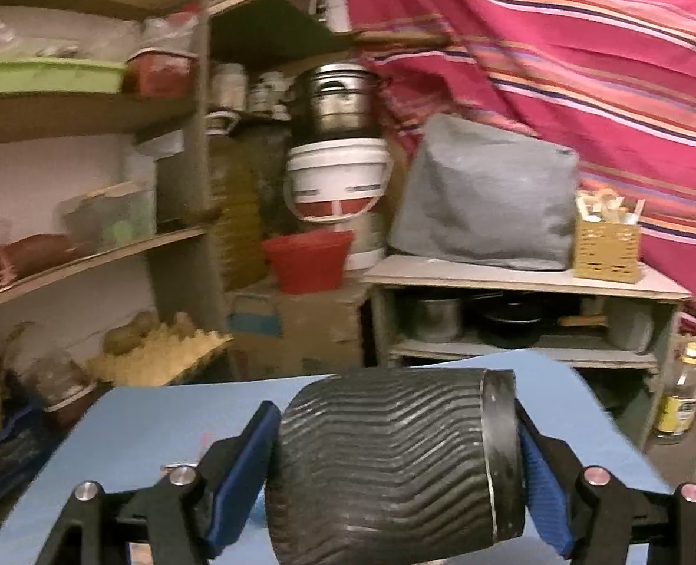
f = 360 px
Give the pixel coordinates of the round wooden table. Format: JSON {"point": null}
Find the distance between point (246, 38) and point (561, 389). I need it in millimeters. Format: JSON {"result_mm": 1177}
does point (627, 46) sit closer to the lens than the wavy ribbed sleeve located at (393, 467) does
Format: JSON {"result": false}
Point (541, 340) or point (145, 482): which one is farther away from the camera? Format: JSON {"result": "point (541, 340)"}
